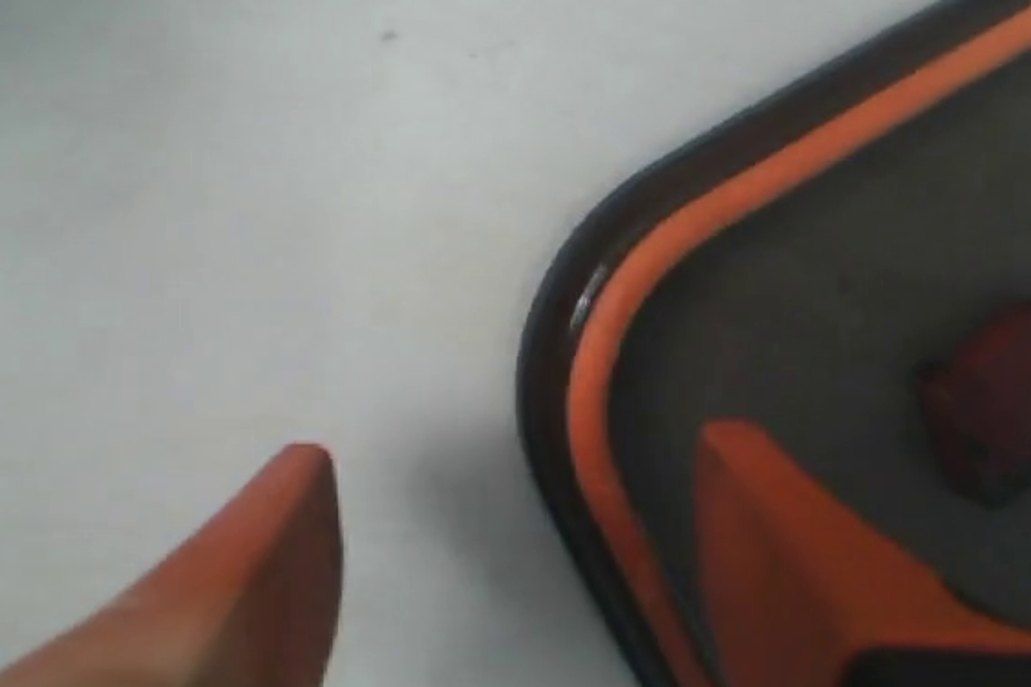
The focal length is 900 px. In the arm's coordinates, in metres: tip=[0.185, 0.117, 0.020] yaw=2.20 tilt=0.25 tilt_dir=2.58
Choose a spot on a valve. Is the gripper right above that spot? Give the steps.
Valve: pixel (1011, 401)
Going straight down, the gripper lands at: (472, 402)
Offset right in the picture ≈ 0.105 m
Offset up in the picture ≈ -0.006 m
Picture right, in the arm's axes = (cos(yaw), sin(yaw)) = (cos(2.20), sin(2.20)) = (-0.589, 0.808)
Picture up, in the arm's axes = (-sin(yaw), cos(yaw)) = (-0.808, -0.589)
Move = offset right × picture right + offset up × picture up = 0.105 × (-0.589, 0.808) + (-0.006) × (-0.808, -0.589) = (-0.057, 0.088) m
Target = tip + move = (0.185, 0.117) + (-0.057, 0.088) = (0.128, 0.205) m
Length of the move = √((-0.057)² + 0.088²) = 0.105 m
Lined up (within 0.02 m)? 0.105 ≥ 0.02, so no
